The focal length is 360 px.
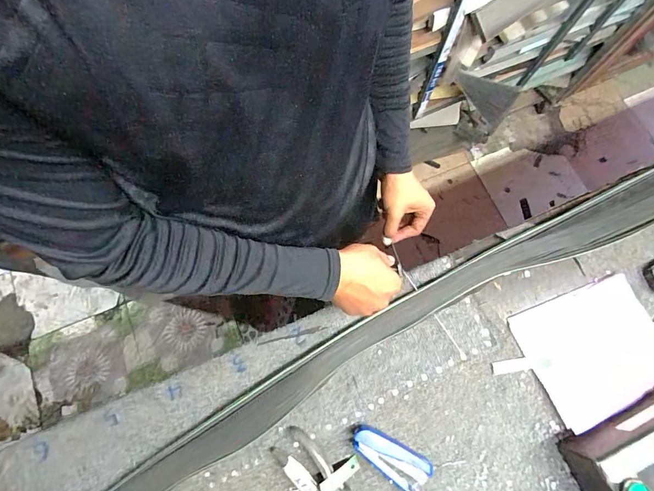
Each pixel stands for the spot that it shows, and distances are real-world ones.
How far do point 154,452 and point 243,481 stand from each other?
0.134 meters

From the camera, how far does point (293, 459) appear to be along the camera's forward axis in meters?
0.518

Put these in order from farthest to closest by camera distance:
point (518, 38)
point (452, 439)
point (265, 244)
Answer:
1. point (518, 38)
2. point (452, 439)
3. point (265, 244)

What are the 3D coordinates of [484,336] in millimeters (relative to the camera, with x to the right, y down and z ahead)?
(241, 139, 561)

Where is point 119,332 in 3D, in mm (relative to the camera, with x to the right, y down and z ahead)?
(-852, 354, 1504)

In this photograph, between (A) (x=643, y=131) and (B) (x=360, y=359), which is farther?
(A) (x=643, y=131)

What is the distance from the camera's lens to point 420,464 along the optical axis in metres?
0.500

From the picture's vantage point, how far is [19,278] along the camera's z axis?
156.3 centimetres

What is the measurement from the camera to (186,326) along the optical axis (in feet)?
4.839

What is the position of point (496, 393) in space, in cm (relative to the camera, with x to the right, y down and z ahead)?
(25.0, 21.7, 54.2)

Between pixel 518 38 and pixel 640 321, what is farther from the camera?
pixel 518 38

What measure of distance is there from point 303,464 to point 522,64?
1.193 meters

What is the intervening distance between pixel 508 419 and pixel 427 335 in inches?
6.29

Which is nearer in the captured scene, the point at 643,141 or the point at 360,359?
the point at 360,359

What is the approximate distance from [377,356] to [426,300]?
0.376ft

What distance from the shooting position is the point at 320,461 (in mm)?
514

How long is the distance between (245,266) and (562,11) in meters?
1.035

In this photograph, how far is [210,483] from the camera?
1.697 ft

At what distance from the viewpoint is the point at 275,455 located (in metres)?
0.524

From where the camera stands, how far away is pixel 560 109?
153.7 cm

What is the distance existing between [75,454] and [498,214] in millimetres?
1569

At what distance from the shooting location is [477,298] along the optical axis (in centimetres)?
57.3

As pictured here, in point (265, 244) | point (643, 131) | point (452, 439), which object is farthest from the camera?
point (643, 131)
